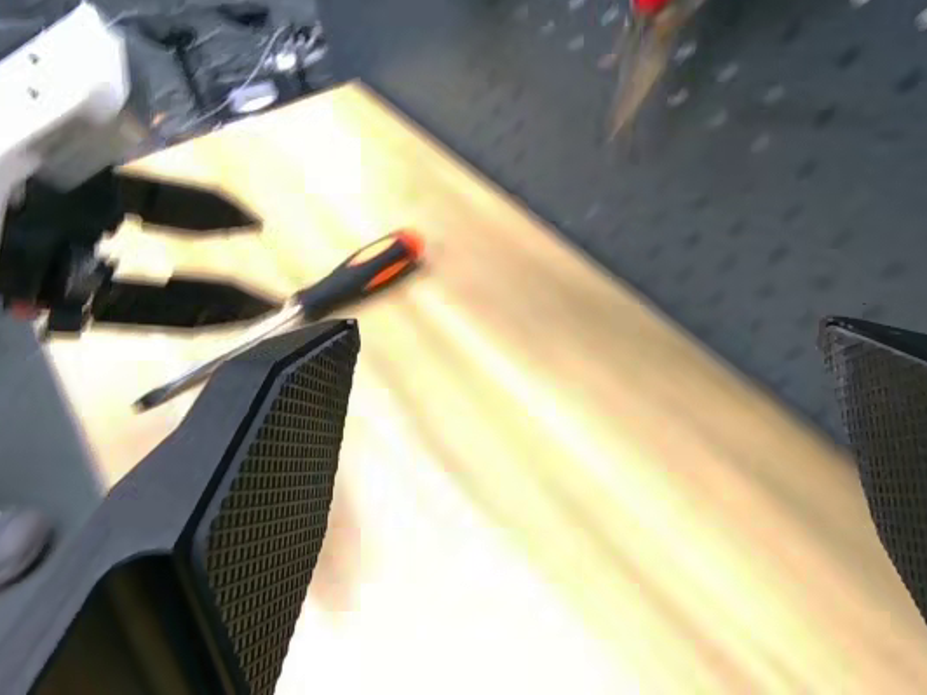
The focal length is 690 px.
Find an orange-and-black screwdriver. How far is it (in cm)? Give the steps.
Location: (378, 263)
Edges: (138, 408), (420, 239)
Apparent size = √((420 - 138)² + (408 - 239)²) = 329 px
Actual size ≈ 18.5 cm
Depth = focal length × actual size / apparent size = 690 × 18.5 / 329 = 38.8 cm
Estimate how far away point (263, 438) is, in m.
0.069
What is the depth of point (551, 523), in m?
0.317
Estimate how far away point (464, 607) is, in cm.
29.1
